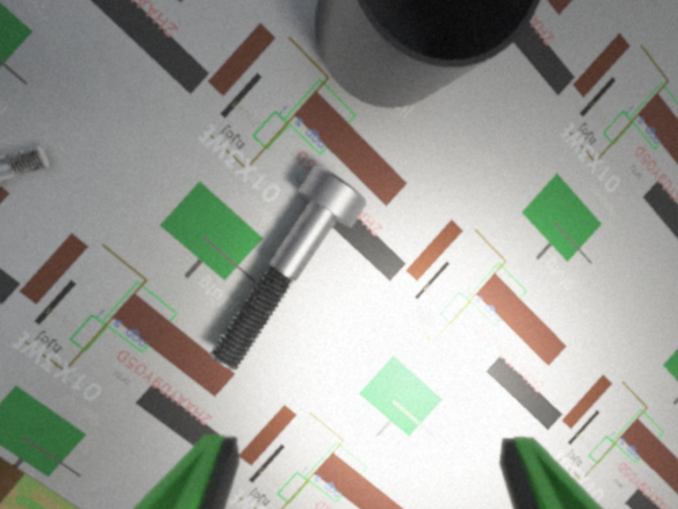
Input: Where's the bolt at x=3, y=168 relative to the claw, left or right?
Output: left
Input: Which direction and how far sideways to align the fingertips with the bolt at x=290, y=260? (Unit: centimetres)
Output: left 4.7
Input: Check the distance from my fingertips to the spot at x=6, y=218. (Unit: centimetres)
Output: 32.3
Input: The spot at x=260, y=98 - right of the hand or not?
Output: No
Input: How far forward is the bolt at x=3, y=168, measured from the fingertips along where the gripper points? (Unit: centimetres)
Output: 24.1
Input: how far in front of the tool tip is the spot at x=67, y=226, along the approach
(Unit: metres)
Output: 0.253
